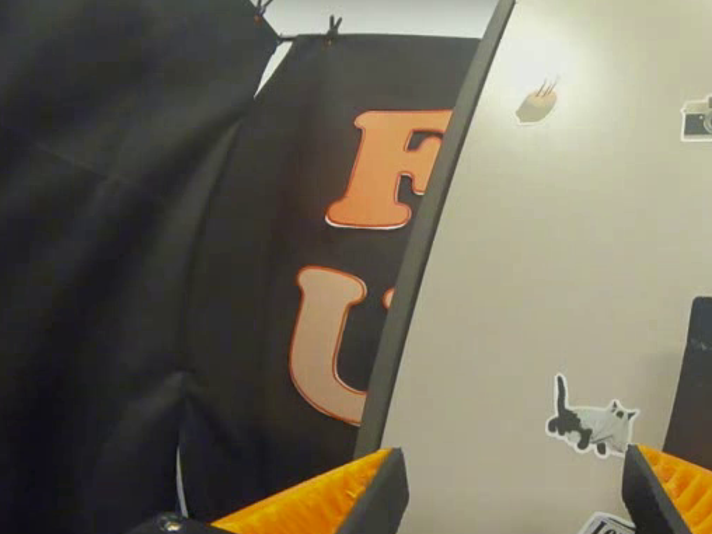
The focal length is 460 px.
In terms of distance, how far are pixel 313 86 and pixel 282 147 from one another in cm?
19.5

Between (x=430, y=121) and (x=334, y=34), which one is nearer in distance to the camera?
(x=430, y=121)

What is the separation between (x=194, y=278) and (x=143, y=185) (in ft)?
0.822

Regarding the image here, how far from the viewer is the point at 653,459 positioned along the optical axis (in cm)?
11.3

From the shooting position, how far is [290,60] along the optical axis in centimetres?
107.7

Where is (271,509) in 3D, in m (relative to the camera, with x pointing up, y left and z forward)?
(-0.074, 0.030, 0.107)

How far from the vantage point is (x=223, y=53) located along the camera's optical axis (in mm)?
938

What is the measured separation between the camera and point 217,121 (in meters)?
0.975

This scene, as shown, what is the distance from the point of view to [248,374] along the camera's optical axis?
3.074 feet

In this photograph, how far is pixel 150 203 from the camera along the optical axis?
0.844 metres

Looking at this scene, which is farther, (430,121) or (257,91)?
(257,91)

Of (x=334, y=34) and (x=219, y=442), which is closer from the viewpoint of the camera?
(x=219, y=442)

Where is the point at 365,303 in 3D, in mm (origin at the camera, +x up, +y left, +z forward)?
(-78, -15, 855)

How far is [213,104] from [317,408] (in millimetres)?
774

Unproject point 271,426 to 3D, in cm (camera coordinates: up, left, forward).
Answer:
(-38.3, 20.8, 91.3)

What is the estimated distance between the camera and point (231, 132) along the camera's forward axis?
1024mm

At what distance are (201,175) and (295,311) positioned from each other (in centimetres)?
39.9

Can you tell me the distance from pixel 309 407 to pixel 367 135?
648mm

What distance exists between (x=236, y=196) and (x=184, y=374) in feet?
1.495

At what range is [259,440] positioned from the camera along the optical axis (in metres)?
0.927

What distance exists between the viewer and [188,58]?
2.764ft
